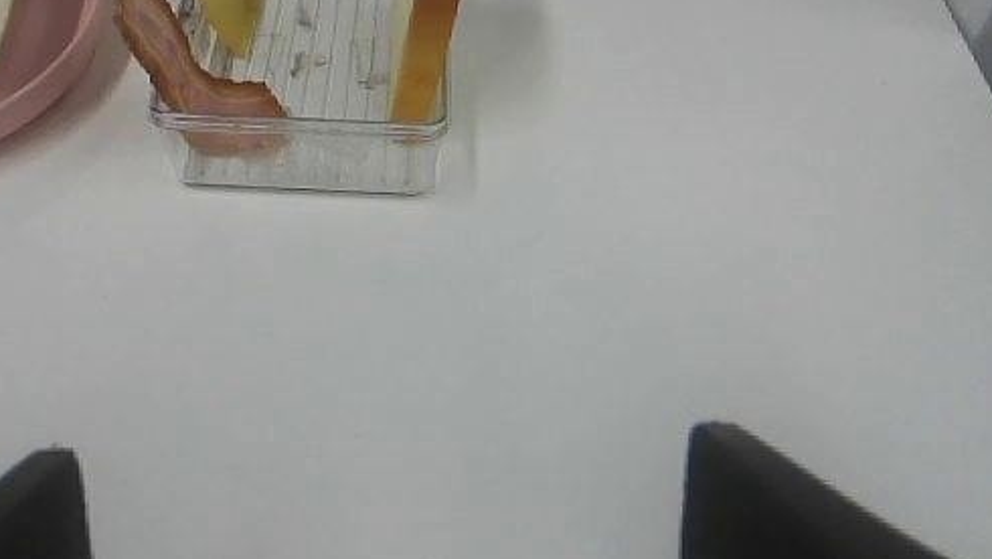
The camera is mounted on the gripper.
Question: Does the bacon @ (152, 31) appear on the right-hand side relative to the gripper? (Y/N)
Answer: N

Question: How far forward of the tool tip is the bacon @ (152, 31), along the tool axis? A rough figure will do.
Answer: Depth-wise, along the approach, the bacon @ (152, 31) lies in front of the fingers by 0.34 m.

